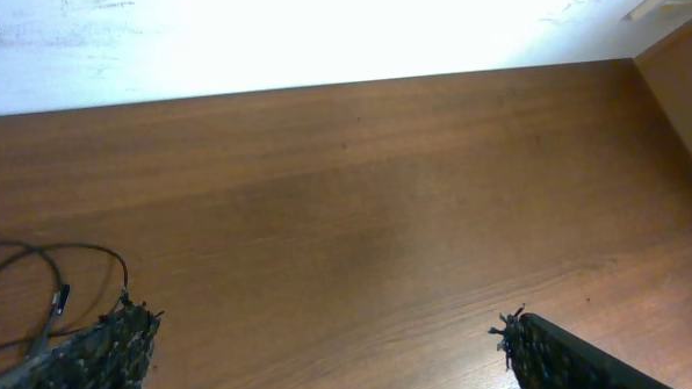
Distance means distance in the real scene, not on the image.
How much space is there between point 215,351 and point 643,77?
3.657 ft

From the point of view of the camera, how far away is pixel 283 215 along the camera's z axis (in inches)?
21.02

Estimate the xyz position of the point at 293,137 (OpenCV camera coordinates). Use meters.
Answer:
(-0.082, -0.088, 0.583)

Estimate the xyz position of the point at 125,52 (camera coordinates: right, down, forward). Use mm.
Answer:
(-262, -169, 442)

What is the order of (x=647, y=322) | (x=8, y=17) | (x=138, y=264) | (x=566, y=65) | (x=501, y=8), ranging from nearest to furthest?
(x=8, y=17) → (x=138, y=264) → (x=501, y=8) → (x=647, y=322) → (x=566, y=65)

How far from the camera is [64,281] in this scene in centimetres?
42.7

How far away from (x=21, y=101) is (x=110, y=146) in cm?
11.0

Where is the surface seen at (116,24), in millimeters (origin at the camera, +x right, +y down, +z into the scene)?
(-248, -183, 401)

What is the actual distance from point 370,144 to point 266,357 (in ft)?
1.157

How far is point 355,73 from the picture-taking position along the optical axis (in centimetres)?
63.7

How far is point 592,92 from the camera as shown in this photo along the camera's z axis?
84.8 cm

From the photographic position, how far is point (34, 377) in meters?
0.059

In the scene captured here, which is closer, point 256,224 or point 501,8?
point 256,224

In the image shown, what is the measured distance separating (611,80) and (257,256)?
2.965ft

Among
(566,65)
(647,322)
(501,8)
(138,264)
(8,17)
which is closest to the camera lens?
(8,17)

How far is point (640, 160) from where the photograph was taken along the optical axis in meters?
0.811

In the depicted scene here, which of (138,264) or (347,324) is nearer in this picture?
(138,264)

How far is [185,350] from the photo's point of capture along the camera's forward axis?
1.437 feet

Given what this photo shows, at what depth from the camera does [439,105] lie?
69.7 cm

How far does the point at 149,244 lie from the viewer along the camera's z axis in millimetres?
468

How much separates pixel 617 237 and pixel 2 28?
0.946 m

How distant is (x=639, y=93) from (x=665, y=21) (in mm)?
158

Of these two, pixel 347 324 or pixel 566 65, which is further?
pixel 566 65
